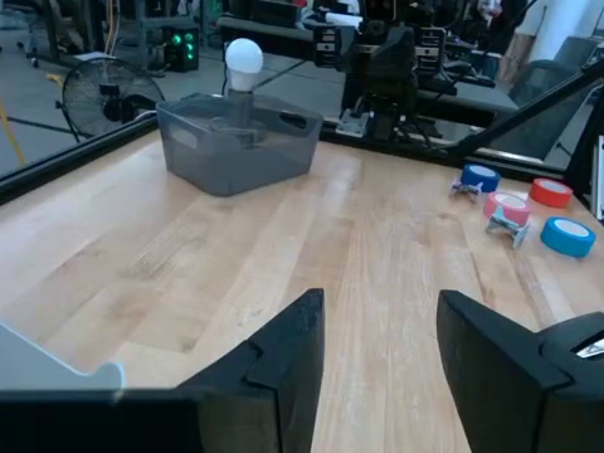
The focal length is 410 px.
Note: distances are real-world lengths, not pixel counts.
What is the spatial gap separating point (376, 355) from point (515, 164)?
58.7 centimetres

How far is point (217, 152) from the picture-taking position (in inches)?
18.72

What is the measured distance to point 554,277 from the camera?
1.413 feet

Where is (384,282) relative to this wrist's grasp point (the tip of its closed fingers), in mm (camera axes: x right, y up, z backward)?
(59, -34, -280)

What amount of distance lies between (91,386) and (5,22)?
5651 mm

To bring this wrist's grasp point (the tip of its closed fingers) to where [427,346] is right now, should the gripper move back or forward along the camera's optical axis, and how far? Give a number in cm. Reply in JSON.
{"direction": "forward", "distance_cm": 21.0}

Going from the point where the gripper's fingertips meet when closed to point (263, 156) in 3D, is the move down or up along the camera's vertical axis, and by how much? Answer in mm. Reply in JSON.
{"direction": "up", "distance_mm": 108}

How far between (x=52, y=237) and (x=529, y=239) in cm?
53.5

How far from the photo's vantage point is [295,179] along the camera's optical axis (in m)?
0.579

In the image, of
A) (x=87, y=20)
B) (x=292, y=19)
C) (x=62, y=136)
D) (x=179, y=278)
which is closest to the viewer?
(x=179, y=278)

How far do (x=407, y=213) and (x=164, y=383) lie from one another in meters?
0.365

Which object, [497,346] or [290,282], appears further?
[290,282]

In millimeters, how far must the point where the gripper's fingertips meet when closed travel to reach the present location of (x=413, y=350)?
230

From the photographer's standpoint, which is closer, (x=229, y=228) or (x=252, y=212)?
(x=229, y=228)

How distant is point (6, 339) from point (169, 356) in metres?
0.093

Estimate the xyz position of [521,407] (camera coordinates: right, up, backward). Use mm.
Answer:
(36, -29, -62)

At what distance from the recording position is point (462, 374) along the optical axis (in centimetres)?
8.6

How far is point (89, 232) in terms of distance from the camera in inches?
16.06

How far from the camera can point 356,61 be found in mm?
568

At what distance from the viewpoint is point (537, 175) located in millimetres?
692

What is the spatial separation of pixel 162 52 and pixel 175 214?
189.65 inches

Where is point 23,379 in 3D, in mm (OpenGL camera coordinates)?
(-149, -82, -231)

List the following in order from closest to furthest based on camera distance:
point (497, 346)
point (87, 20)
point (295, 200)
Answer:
point (497, 346), point (295, 200), point (87, 20)

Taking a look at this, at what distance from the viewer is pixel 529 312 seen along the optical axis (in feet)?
1.210

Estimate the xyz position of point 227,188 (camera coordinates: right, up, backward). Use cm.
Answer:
(-8.9, 4.6, -50.2)

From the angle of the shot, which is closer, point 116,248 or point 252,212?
point 116,248

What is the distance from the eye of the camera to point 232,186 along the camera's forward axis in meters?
0.505
